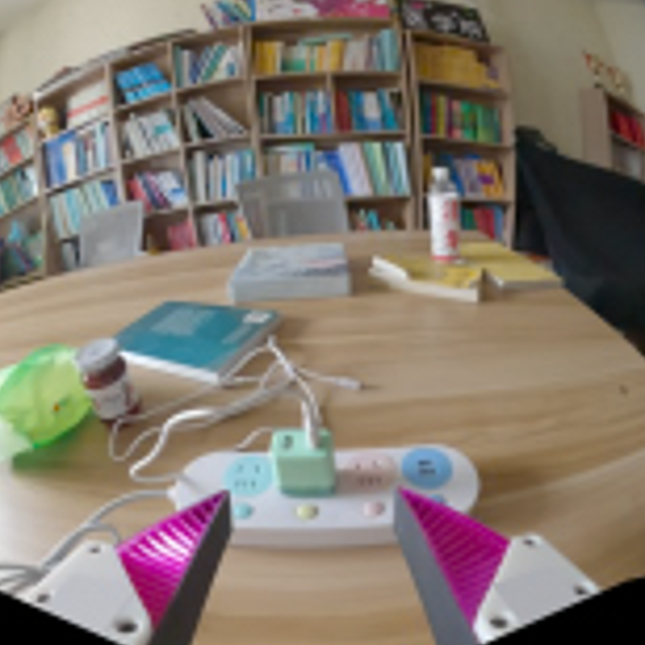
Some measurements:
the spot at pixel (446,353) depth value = 45.9 centimeters
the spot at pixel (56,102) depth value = 152.3 centimeters
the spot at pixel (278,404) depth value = 38.9 centimeters
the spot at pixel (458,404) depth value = 36.8 centimeters
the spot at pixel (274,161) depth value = 181.4 centimeters
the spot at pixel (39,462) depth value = 29.6 centimeters
